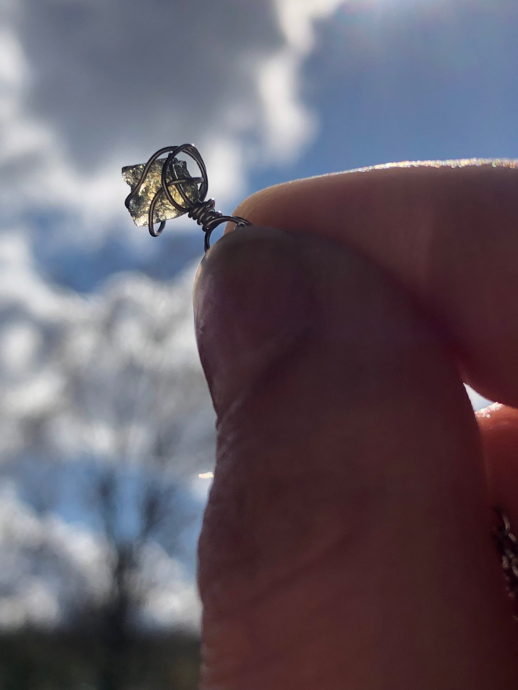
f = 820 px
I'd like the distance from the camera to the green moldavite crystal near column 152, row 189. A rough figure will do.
Its depth is about 6 centimeters.

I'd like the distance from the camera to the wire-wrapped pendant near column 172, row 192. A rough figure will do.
Its depth is about 6 centimeters.

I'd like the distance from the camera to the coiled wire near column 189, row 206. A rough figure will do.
Its depth is about 6 centimeters.

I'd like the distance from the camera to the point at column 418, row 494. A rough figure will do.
Its depth is about 5 centimeters.

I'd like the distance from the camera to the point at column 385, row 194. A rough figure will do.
Its depth is about 6 centimeters.

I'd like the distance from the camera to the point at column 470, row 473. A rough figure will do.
Its depth is about 5 centimeters.

